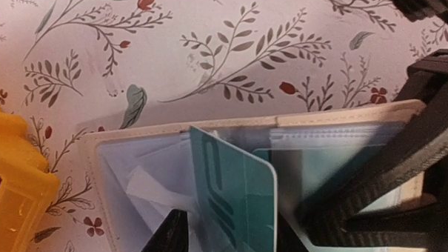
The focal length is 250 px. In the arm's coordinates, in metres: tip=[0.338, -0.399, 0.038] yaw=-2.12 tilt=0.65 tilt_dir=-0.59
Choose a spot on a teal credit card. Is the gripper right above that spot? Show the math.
Teal credit card: at (235, 181)
Where the gripper would land: (225, 220)
Offset right in the image ≈ 0.003 m
Offset up in the image ≈ 0.018 m
Image right, in the arm's axes = (cos(yaw), sin(yaw)) = (cos(-2.12), sin(-2.12)) = (-0.522, -0.853)
Image up, in the arm's axes = (-sin(yaw), cos(yaw)) = (0.853, -0.522)
Move = offset right × image right + offset up × image up = 0.003 × (-0.522, -0.853) + 0.018 × (0.853, -0.522) = (0.014, -0.012) m
Goal = tip + move = (0.338, -0.399) + (0.014, -0.012) = (0.352, -0.411) m
Distance to move = √(0.014² + (-0.012)²) = 0.018 m
Lined up (within 0.02 m)? 0.018 < 0.02, so yes
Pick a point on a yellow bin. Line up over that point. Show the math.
Yellow bin: at (23, 189)
Where the gripper would land: (225, 220)
Offset right in the image ≈ -0.096 m
Offset up in the image ≈ 0.004 m
Image right, in the arm's axes = (cos(yaw), sin(yaw)) = (cos(-2.12), sin(-2.12)) = (-0.522, -0.853)
Image up, in the arm's axes = (-sin(yaw), cos(yaw)) = (0.853, -0.522)
Move = offset right × image right + offset up × image up = -0.096 × (-0.522, -0.853) + 0.004 × (0.853, -0.522) = (0.054, 0.080) m
Goal = tip + move = (0.338, -0.399) + (0.054, 0.080) = (0.392, -0.319) m
Distance to move = √(0.054² + 0.080²) = 0.097 m
Lined up to begin with (within 0.02 m)? 0.097 ≥ 0.02, so no
